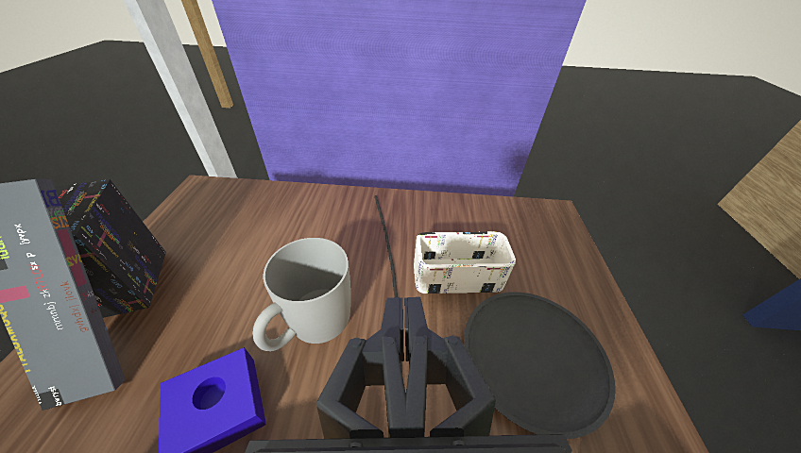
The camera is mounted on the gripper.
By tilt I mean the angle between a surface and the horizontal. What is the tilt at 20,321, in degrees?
56
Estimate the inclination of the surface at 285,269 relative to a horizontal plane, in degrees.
88
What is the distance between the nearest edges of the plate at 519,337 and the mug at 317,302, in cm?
12
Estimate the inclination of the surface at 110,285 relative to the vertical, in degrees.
0
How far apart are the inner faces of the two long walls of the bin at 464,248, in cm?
4
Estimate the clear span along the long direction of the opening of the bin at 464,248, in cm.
10
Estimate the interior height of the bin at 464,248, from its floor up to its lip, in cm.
4
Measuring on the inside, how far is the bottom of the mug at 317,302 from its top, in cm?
8
